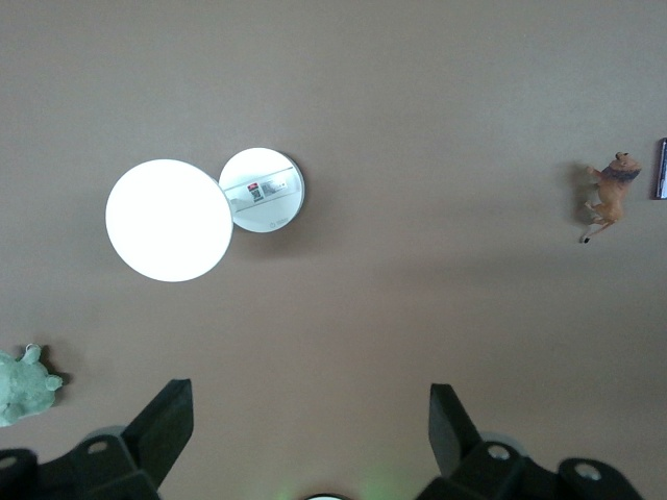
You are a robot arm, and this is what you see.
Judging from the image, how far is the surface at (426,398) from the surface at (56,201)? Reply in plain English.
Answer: I get 26 inches.
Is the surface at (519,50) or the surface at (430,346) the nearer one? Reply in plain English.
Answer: The surface at (519,50) is nearer the lens.
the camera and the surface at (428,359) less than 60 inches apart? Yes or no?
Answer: yes
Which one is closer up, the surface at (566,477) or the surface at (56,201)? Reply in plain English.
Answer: Pretty sure it's the surface at (566,477).
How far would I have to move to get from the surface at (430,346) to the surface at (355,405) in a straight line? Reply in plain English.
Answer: I'd say 6 inches.
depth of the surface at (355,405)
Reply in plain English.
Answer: It's about 26 inches away.
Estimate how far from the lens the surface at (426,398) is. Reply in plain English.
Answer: It's 26 inches away.
